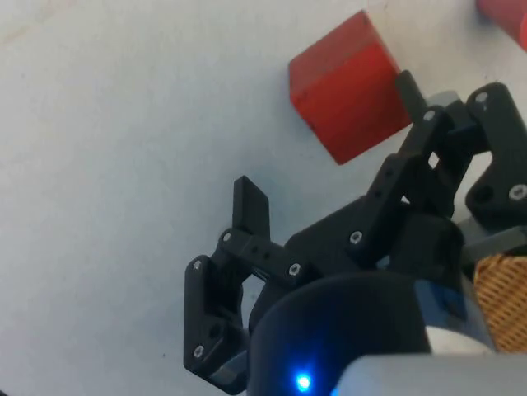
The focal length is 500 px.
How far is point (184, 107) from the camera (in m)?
0.304
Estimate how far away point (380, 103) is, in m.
0.237
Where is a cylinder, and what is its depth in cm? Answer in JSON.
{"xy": [504, 15], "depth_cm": 22.9}
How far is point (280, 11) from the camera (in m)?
0.268
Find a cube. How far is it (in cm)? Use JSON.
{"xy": [349, 87], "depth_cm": 23.3}
